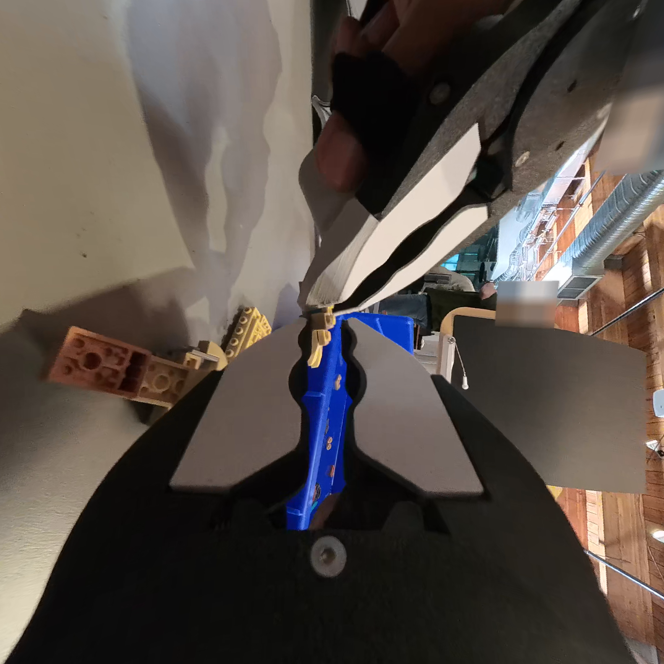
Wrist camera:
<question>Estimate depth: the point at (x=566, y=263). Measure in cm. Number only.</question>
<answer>402.7</answer>
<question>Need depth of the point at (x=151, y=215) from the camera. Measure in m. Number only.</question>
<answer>0.129</answer>
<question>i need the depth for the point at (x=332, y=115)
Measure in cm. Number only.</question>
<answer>11.5</answer>
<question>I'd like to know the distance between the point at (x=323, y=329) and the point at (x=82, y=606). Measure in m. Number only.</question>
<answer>0.113</answer>
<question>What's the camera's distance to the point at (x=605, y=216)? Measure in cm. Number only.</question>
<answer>327.0</answer>
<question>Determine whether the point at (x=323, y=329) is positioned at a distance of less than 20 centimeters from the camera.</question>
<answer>Yes.</answer>
